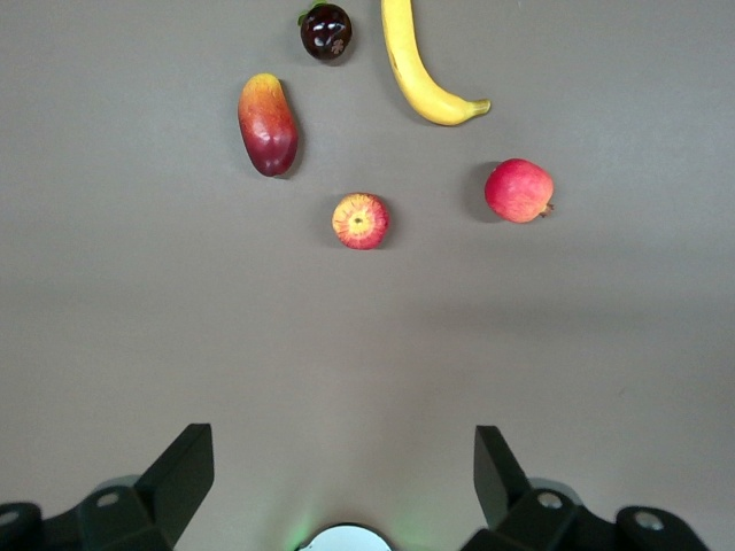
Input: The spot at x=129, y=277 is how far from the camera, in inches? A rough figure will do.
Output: Roughly 25 inches.
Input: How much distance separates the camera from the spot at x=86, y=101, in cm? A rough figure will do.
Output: Roughly 59 centimeters.
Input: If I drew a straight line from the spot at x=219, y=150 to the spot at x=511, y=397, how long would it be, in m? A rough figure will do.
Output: Roughly 0.54 meters.
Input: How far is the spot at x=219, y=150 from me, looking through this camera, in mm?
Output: Roughly 593 millimeters.
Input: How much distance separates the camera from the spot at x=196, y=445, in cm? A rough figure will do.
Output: Roughly 14 centimeters.
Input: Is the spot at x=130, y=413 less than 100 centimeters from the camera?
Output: Yes.
